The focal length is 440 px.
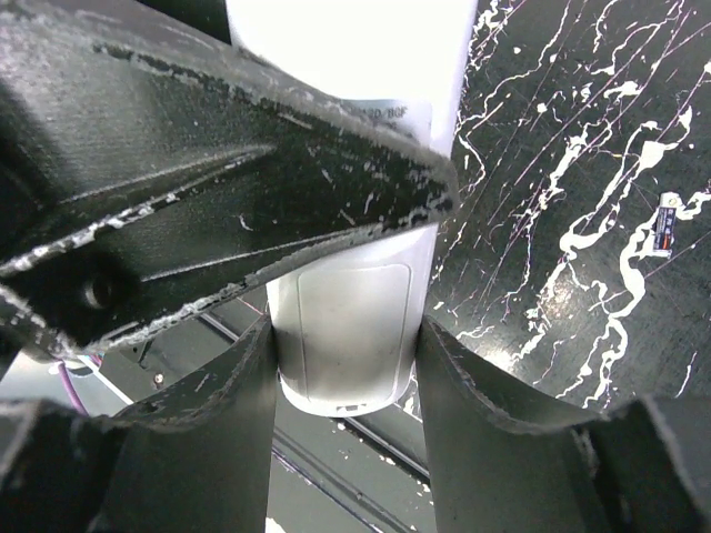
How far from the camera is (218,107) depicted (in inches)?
2.62

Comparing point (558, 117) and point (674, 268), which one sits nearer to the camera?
point (674, 268)

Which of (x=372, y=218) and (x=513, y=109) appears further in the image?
(x=513, y=109)

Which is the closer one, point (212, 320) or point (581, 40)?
point (581, 40)

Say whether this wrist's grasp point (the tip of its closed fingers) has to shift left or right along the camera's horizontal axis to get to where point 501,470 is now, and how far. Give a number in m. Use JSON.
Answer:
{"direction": "right", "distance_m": 0.029}

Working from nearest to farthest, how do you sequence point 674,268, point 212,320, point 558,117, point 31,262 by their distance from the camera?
point 31,262
point 674,268
point 558,117
point 212,320

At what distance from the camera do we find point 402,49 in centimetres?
7.2

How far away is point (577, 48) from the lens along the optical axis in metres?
0.310

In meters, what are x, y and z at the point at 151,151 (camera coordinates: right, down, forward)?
(-0.034, -0.019, 0.070)

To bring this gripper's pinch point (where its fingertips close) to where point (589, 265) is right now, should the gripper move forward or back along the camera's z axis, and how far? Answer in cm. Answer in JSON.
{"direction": "forward", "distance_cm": 15.9}

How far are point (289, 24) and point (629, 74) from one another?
0.318 metres

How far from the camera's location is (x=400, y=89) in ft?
0.254

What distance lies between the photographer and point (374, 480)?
367mm

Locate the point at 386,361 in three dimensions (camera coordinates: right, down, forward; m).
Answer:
(0.008, 0.026, 0.128)

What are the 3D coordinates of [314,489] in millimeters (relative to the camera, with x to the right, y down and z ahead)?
(-40, 194, 385)

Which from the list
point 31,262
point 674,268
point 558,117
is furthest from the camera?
point 558,117

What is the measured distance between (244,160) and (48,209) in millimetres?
35

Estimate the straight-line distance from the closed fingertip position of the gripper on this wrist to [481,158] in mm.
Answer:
234

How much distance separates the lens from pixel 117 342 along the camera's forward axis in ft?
0.267

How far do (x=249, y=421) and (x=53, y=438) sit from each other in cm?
6.0

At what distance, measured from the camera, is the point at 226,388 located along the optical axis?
8.5 centimetres

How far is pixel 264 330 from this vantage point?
0.415 ft

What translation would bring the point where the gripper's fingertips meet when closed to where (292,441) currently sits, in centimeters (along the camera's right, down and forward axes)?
(-5.9, 13.6, 24.6)

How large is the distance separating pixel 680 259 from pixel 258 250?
310 millimetres

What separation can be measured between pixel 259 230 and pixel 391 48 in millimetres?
40

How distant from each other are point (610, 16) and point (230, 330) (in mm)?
405

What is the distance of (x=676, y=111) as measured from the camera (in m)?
0.289
